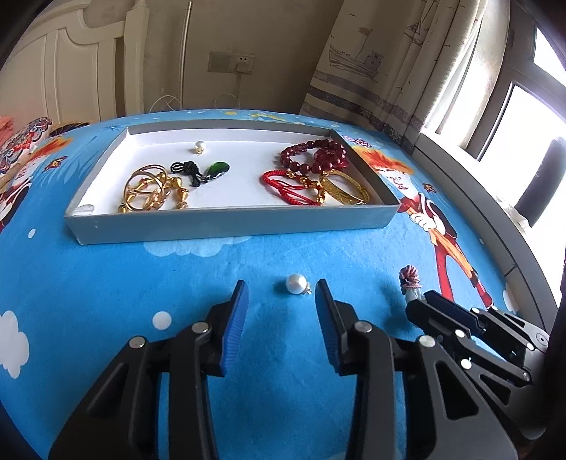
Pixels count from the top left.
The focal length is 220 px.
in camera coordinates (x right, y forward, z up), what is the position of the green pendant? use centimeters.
[-6.5, 20.8, 6.3]
